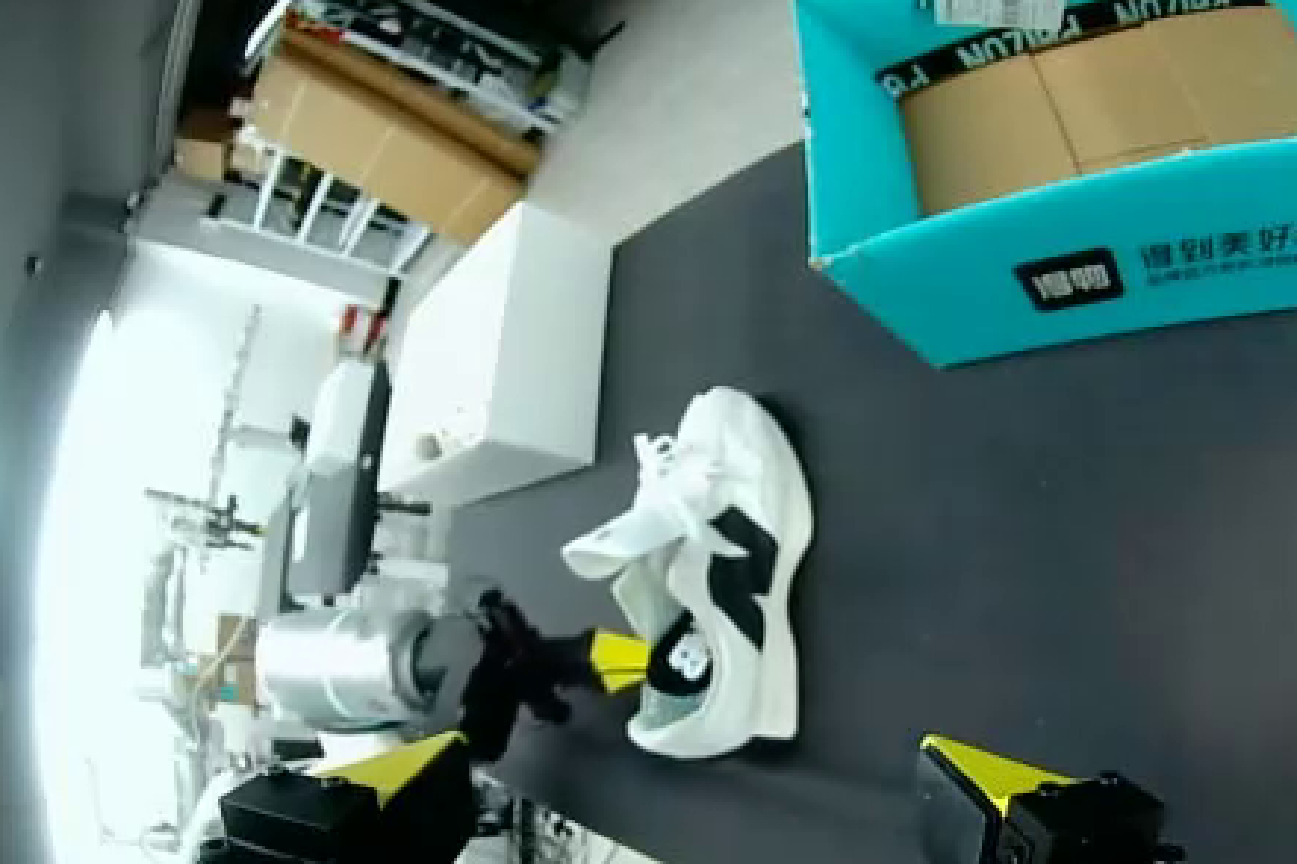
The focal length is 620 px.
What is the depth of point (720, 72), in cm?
199.0
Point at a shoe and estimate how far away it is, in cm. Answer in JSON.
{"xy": [703, 555], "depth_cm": 43.1}
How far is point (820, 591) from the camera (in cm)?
46.0
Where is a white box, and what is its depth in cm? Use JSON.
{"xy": [499, 349], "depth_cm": 61.6}
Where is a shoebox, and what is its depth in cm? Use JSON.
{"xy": [1121, 104], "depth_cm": 30.5}
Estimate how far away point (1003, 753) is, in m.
0.337
